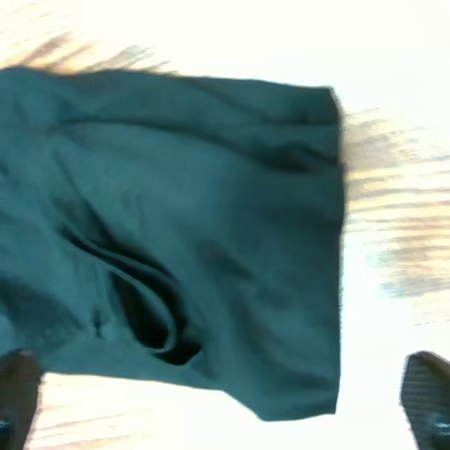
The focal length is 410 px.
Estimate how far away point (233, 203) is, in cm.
24.9
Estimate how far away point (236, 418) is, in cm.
31.4
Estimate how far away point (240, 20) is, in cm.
22.9
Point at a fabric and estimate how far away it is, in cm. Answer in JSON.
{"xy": [94, 213], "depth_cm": 27.5}
